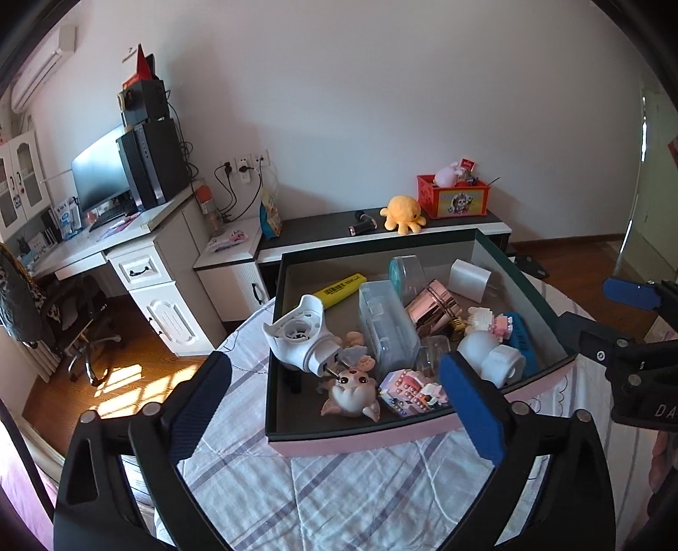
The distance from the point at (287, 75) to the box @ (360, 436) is 129 centimetres.
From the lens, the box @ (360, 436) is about 16 centimetres away.
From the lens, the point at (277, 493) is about 15 centimetres away.
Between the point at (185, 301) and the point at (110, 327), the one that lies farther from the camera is the point at (110, 327).
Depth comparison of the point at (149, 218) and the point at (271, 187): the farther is the point at (271, 187).
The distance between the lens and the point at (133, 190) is 81 centimetres.
